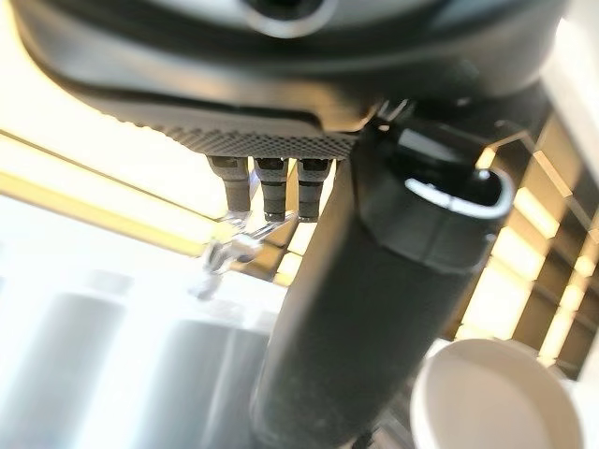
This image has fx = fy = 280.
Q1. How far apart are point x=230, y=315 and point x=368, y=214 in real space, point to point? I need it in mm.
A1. 352 mm

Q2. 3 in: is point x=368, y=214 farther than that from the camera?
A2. nope

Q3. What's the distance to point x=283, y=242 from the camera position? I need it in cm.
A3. The camera is 51.3 cm from point x=283, y=242.

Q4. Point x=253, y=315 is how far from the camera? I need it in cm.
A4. It's 39.3 cm away.

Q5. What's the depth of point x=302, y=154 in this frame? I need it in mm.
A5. Roughly 80 mm.

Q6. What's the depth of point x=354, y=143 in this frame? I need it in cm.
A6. Depth: 7.0 cm.

